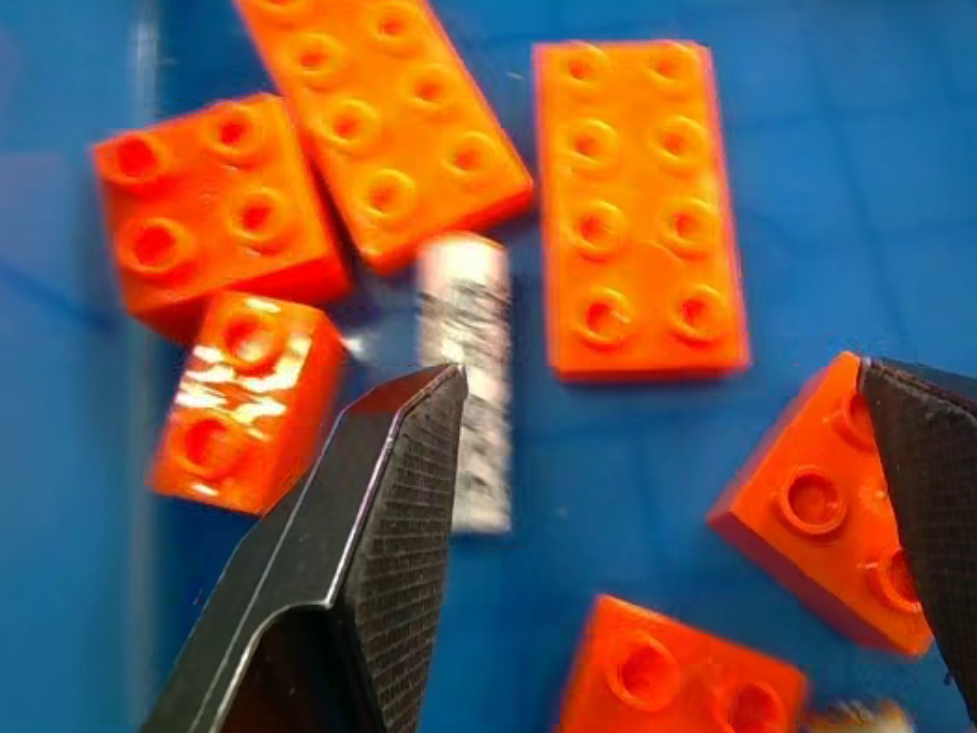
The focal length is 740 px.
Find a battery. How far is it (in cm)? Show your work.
Pixel: (462, 266)
Opposite edges: (463, 234), (470, 530)
Span in pixels = √((470 - 463)² + (530 - 234)²) = 296 px
Physical span ≈ 4.9 cm
Distance from the camera = focal length × physical span / span in pixels = 740 × 4.9 / 296 = 12.3 cm
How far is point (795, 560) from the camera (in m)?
0.10
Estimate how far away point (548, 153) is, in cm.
12.8
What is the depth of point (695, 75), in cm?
13.4
